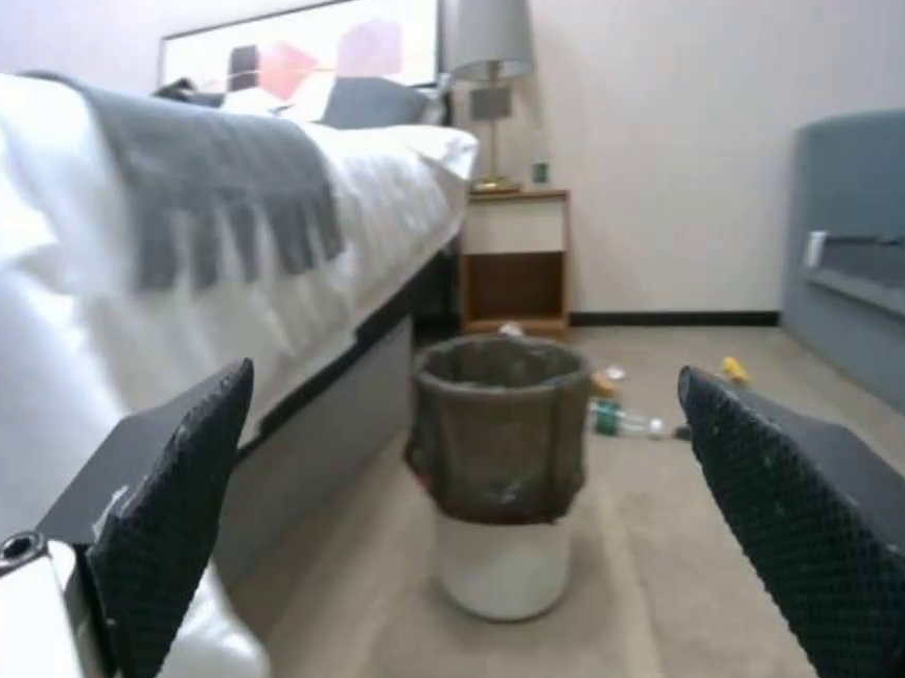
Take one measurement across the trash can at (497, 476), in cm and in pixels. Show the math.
Physical size ≈ 21.2 cm
Opposite edges: (415, 472), (583, 482)
Apparent size = sqrt((583 - 415)^2 + (482 - 472)^2) = 168 px
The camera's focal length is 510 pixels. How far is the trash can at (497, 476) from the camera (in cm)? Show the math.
Distance from the camera = focal length * physical size / apparent size = 510 * 21.2 / 168 = 64.4 cm
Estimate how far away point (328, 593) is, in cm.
71.7
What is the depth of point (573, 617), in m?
0.663
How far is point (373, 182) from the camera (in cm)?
100.9
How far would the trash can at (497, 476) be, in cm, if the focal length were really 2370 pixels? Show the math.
Distance from the camera = focal length * physical size / apparent size = 2370 * 21.2 / 168 = 299.1 cm
